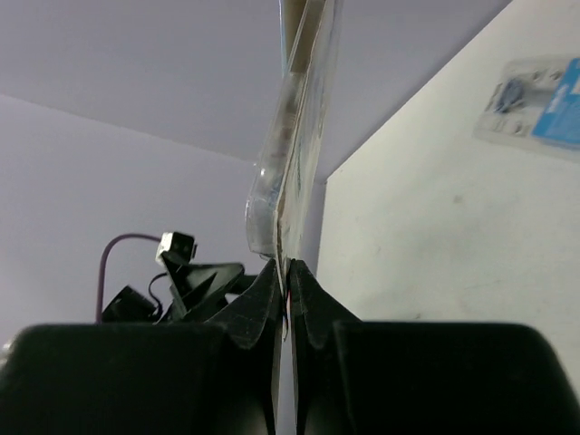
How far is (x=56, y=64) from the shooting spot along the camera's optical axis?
28.55 inches

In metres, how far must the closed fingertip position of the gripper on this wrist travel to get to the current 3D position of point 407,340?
0.118

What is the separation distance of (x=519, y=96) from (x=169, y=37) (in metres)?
0.557

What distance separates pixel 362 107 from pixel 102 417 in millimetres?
756

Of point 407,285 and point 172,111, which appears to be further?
point 172,111

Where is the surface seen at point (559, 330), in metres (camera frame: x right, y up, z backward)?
(0.241, -0.101, -0.313)

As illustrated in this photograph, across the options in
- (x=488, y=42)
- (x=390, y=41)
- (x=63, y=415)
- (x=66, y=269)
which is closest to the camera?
(x=63, y=415)

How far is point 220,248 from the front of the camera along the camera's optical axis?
2.915 ft

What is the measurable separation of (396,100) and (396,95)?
12mm

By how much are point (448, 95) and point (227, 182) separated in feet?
1.889

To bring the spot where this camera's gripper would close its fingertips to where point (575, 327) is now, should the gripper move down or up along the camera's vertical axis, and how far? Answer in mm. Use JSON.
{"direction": "down", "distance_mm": 77}

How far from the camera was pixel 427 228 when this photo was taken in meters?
0.529

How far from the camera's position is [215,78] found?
27.89 inches

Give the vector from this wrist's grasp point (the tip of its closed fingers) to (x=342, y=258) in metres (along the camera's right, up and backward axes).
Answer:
(0.121, -0.074, -0.634)

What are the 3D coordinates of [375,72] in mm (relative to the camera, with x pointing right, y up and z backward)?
(157, 257, -638)

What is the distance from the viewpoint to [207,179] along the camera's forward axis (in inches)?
36.78

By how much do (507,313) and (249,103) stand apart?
61.3 cm

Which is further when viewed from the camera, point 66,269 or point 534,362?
point 66,269

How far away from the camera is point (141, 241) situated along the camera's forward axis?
833 millimetres

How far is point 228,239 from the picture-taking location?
2.957ft

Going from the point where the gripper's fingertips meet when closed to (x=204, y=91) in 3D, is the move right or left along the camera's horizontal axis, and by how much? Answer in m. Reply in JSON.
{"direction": "left", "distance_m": 0.173}

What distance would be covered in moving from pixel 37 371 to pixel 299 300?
7.1 centimetres

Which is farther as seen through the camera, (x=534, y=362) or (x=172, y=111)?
(x=172, y=111)

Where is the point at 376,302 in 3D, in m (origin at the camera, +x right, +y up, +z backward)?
(0.150, -0.146, -0.606)

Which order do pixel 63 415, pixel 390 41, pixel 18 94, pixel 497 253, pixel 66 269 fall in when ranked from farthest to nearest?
pixel 18 94 → pixel 66 269 → pixel 390 41 → pixel 497 253 → pixel 63 415

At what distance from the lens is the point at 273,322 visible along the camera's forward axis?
9.4 centimetres

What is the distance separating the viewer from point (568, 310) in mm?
310
